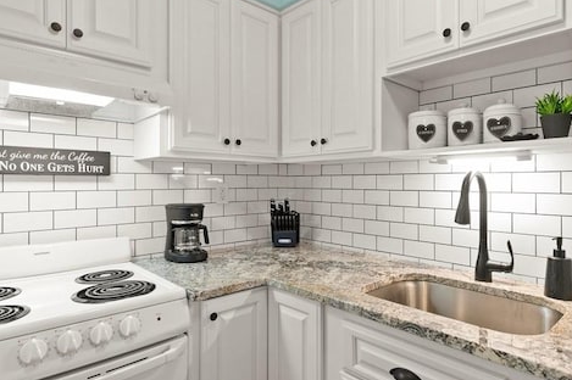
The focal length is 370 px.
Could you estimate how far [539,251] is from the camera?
4.69 ft

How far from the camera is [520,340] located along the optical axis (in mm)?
927

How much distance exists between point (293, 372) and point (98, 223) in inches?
45.5

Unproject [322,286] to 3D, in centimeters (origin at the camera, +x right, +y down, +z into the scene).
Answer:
(15, 38, 145)

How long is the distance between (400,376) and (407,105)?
119 centimetres

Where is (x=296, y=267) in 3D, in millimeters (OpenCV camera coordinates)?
(58, 373, 1788)

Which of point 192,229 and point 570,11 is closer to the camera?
point 570,11

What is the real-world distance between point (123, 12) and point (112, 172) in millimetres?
741

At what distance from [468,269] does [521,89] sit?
0.81 metres

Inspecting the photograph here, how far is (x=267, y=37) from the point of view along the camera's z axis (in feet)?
6.78

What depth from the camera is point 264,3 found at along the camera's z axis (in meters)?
2.06

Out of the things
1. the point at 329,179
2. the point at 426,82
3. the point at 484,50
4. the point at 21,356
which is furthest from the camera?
the point at 329,179

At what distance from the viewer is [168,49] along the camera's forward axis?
1.72 meters

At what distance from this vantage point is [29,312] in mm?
1207

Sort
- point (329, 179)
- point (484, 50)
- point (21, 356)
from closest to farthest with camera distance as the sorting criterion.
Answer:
point (21, 356) → point (484, 50) → point (329, 179)

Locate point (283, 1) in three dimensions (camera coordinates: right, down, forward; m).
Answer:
(-0.01, -1.07, 2.11)

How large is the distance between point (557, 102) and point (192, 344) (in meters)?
1.57

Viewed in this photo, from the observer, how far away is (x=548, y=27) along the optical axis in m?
1.13

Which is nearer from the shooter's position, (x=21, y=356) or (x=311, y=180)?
(x=21, y=356)

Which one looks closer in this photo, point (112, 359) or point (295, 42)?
point (112, 359)

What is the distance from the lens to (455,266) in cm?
169

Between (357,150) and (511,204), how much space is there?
0.69 meters

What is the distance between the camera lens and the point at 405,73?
5.15 feet
